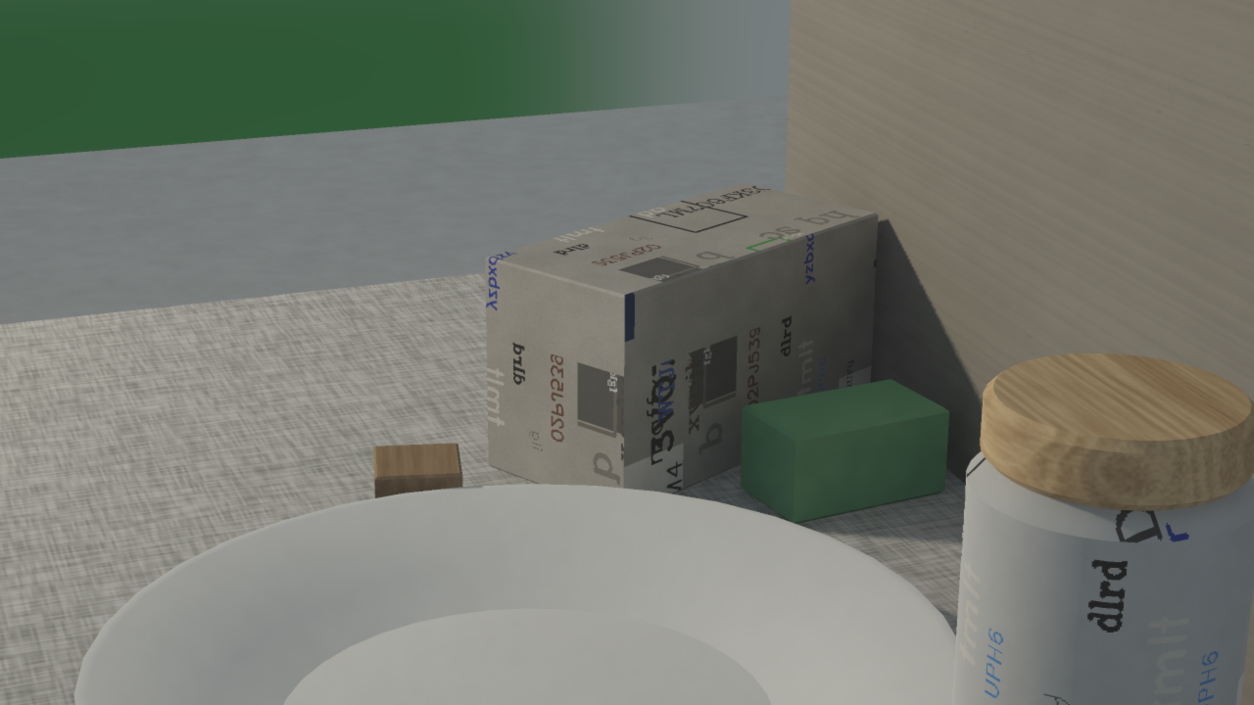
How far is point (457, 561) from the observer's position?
630mm

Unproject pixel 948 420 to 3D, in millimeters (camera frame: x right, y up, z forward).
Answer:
(105, -22, 701)

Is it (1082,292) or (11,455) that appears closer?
(1082,292)

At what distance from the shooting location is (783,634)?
1.939 feet

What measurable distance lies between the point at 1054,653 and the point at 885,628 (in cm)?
14.1

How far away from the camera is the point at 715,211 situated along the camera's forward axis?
0.761 metres

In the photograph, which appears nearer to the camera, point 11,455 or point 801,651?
point 801,651

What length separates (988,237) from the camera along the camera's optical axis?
685mm

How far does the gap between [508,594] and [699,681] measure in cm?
7.2

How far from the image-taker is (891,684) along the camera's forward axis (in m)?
0.550

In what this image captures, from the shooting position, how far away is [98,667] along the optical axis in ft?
1.781

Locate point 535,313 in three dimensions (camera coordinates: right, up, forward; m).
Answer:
(-0.030, 0.013, 0.696)

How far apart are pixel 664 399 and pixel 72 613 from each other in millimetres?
197

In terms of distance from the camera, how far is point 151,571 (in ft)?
2.130

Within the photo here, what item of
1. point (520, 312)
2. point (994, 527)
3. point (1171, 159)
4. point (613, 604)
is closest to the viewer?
point (994, 527)

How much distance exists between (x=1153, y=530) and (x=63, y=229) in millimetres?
4104

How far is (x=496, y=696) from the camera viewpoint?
0.567 meters
